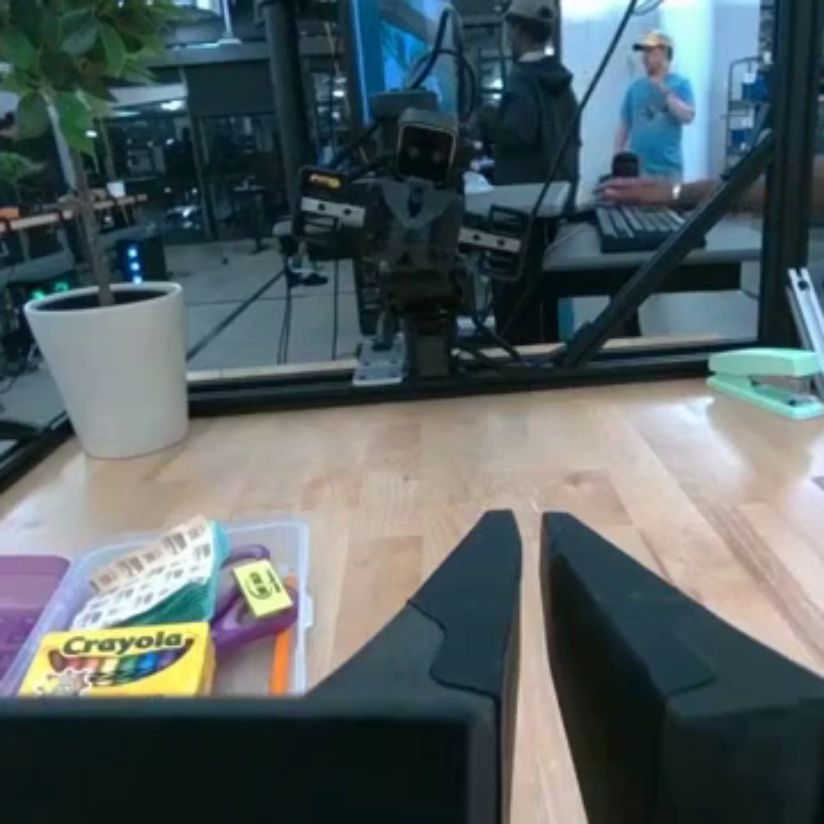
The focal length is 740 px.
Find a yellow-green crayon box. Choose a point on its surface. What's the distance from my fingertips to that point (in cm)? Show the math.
Where the fingertips would meet: pixel (532, 550), depth ≈ 11.0 cm
Yellow-green crayon box: pixel (140, 662), depth ≈ 32.2 cm
Ahead = object depth − fingertip depth = 32.2 − 11.0 = 21.2 cm
Right of the fingertips ≈ -15.1 cm
Down from the fingertips ≈ 8.7 cm
Total distance = √(ahead² + right² + down²) = √(21.2² + (-15.1)² + 8.7²) = 27.4 cm
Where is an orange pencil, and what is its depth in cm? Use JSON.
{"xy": [287, 637], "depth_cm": 37.9}
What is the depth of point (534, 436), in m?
0.66
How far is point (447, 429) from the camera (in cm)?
68.8
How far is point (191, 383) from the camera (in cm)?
82.1
